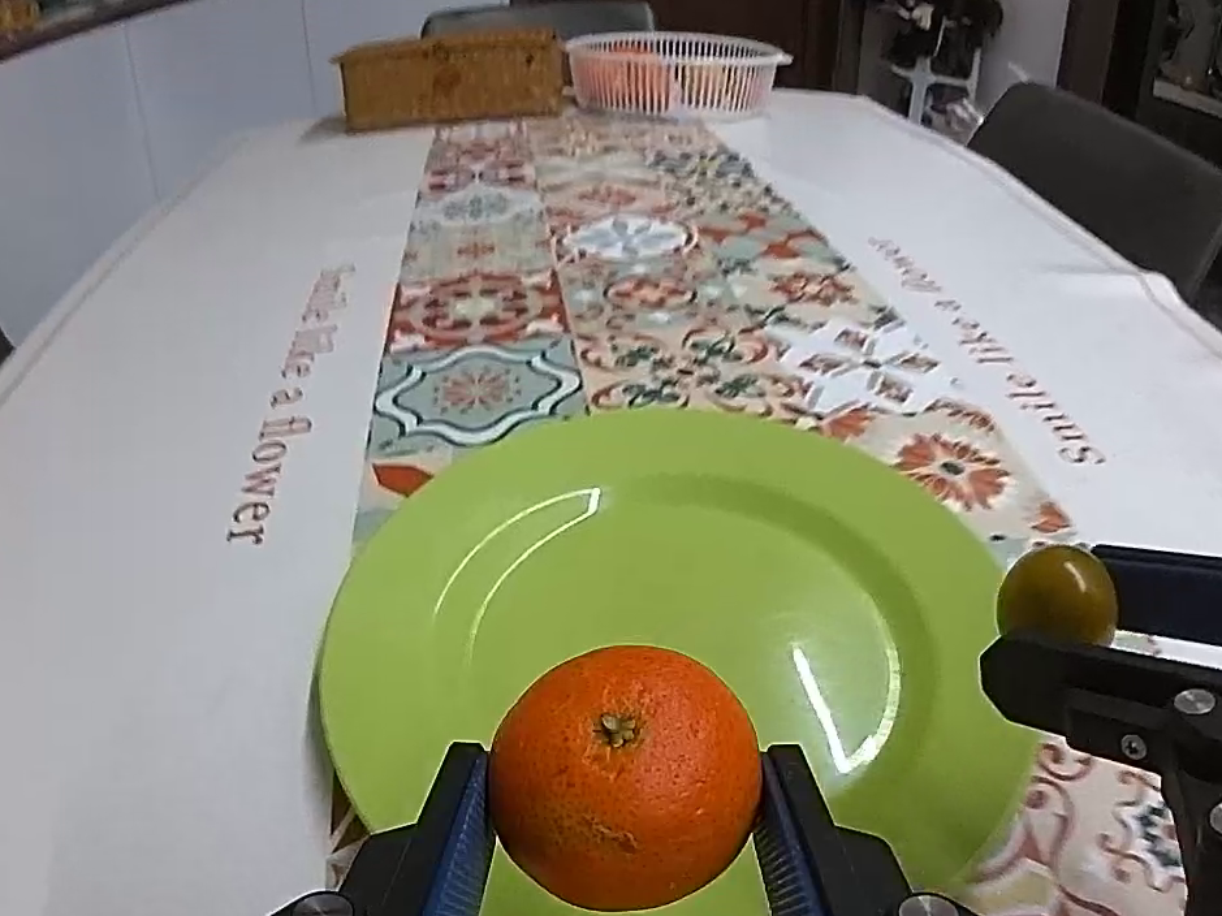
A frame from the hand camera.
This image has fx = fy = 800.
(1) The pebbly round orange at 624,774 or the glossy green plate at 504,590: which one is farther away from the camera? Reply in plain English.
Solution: Of the pebbly round orange at 624,774 and the glossy green plate at 504,590, the one farther from the camera is the glossy green plate.
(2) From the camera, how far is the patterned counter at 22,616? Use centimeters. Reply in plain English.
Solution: The patterned counter at 22,616 appears at a camera distance of 26.1 cm.
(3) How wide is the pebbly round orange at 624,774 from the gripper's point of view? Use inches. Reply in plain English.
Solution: The estimated width of the pebbly round orange at 624,774 is 1.5 in.
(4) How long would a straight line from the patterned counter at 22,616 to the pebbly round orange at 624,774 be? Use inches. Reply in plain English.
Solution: The pebbly round orange at 624,774 lies at a distance from the patterned counter at 22,616 of about 11.6 in.
